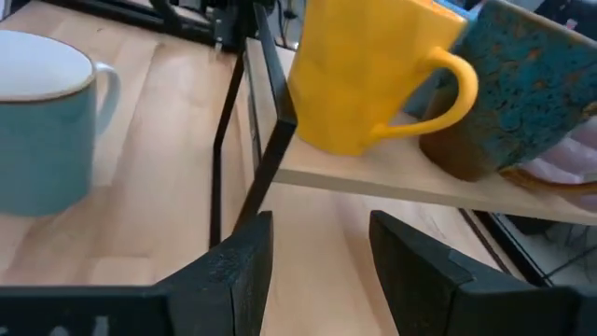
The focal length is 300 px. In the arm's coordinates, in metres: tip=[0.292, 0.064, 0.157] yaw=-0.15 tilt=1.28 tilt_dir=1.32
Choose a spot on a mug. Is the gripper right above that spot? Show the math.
Mug: at (50, 122)
Spot straight below the gripper: below the image
Gap right in the image ~ -0.164 m
Gap up in the image ~ 0.108 m
Image right, in the arm's axes = (cos(yaw), sin(yaw)) = (cos(-0.15), sin(-0.15)) = (0.989, -0.149)
Image up, in the arm's axes = (-sin(yaw), cos(yaw)) = (0.149, 0.989)
Move = gap right * image right + gap up * image up = -0.164 * (0.989, -0.149) + 0.108 * (0.149, 0.989) = (-0.146, 0.131) m
Goal = tip + move = (0.292, 0.064) + (-0.146, 0.131) = (0.146, 0.195) m
Distance to move = sqrt((-0.146)**2 + 0.131**2) = 0.196 m
Lined up (within 0.02 m)? 0.196 >= 0.02, so no
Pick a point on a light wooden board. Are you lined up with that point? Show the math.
Light wooden board: at (393, 173)
Spot straight below the gripper: below the image
Gap right in the image ~ 0.072 m
Gap up in the image ~ 0.092 m
Image right, in the arm's axes = (cos(yaw), sin(yaw)) = (cos(-0.15), sin(-0.15)) = (0.989, -0.149)
Image up, in the arm's axes = (-sin(yaw), cos(yaw)) = (0.149, 0.989)
Move = gap right * image right + gap up * image up = 0.072 * (0.989, -0.149) + 0.092 * (0.149, 0.989) = (0.085, 0.080) m
Goal = tip + move = (0.292, 0.064) + (0.085, 0.080) = (0.377, 0.144) m
Distance to move = sqrt(0.085**2 + 0.080**2) = 0.117 m
Lined up (within 0.02 m)? 0.117 >= 0.02, so no
